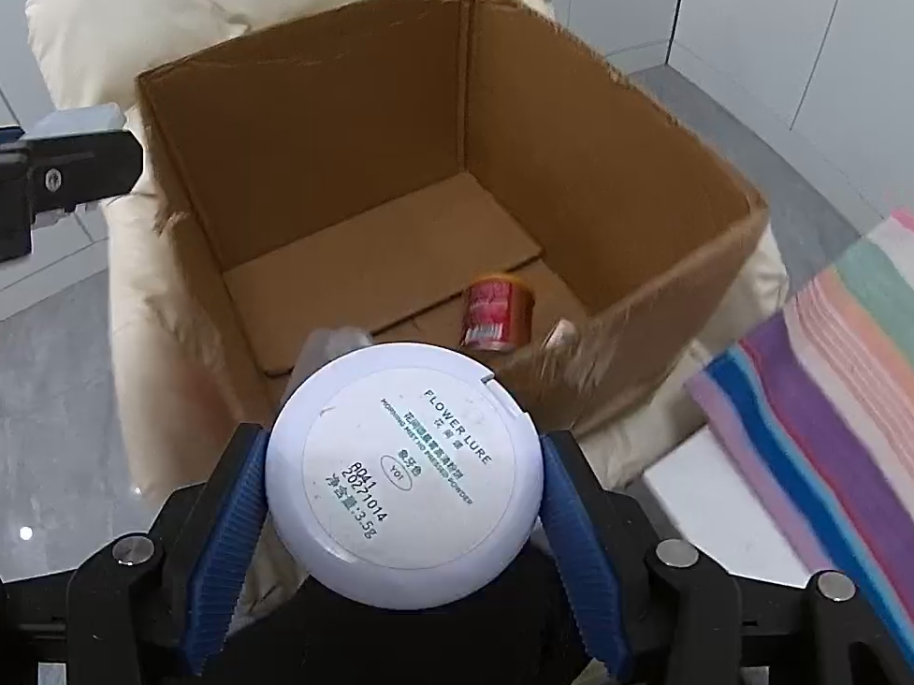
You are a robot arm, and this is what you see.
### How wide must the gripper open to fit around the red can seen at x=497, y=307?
Probably around 4.9 centimeters.

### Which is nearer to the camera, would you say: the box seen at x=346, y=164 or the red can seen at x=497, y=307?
The red can, by the look of it.

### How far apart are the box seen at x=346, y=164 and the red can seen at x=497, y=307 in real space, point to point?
18.8 centimeters

